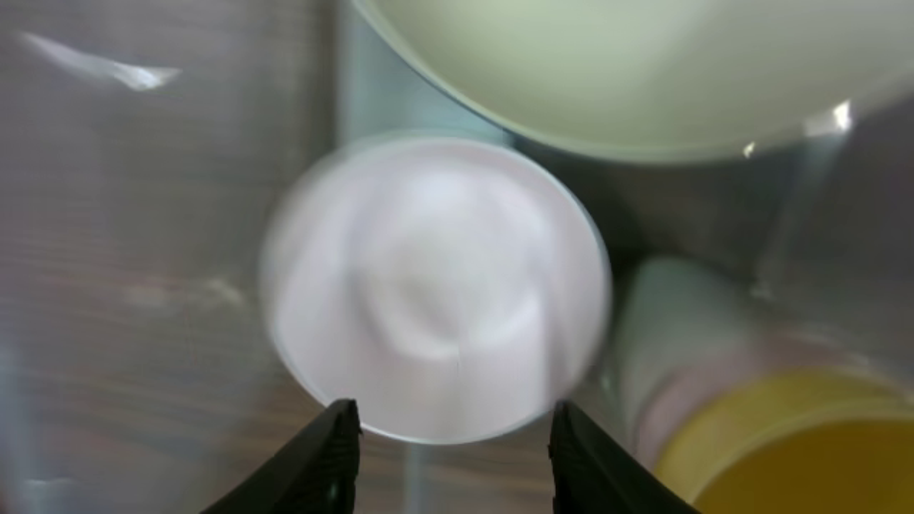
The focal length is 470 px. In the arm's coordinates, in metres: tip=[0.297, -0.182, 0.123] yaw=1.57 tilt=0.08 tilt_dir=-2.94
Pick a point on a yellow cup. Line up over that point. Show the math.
Yellow cup: pixel (797, 444)
Spot straight below the gripper: (460, 227)
Offset right in the image ≈ 0.082 m
Offset up in the image ≈ -0.014 m
Image right, in the arm's axes = (cos(yaw), sin(yaw)) = (cos(1.57), sin(1.57)) = (0.001, 1.000)
Image up, in the arm's axes = (-sin(yaw), cos(yaw)) = (-1.000, 0.001)
Move = offset right × image right + offset up × image up = 0.082 × (0.001, 1.000) + (-0.014) × (-1.000, 0.001) = (0.014, 0.082) m
New position = tip + move = (0.297, -0.182) + (0.014, 0.082) = (0.311, -0.100) m
Length of the move = √(0.014² + 0.082²) = 0.083 m
Already lined up (within 0.02 m)? 0.083 ≥ 0.02, so no
